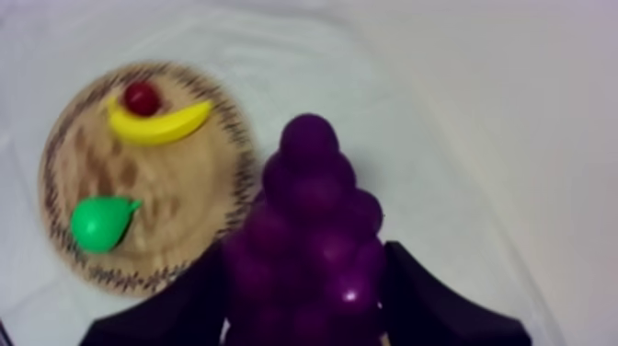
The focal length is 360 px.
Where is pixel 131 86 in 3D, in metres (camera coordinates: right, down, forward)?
(-0.229, -0.108, 0.383)

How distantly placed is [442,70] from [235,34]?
1.008 ft

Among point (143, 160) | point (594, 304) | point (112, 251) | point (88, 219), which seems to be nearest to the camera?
point (88, 219)

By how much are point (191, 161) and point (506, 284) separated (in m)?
0.465

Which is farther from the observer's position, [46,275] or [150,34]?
[150,34]

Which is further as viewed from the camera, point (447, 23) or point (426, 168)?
point (447, 23)

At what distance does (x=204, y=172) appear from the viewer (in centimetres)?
41.6

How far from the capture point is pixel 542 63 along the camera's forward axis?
55.5cm

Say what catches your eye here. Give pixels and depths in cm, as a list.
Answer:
- round wooden board (175, 184): 40.9 cm

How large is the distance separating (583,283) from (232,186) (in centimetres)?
57.2

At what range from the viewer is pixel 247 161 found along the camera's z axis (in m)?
0.420

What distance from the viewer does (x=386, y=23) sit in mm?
500

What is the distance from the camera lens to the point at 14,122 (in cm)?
38.1

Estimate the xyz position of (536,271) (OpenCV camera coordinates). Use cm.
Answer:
(32.9, 14.6, 45.5)

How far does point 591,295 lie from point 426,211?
1.182 ft

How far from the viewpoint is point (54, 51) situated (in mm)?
413

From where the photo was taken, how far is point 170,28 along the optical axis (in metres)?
0.448

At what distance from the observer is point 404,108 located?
1.572 ft
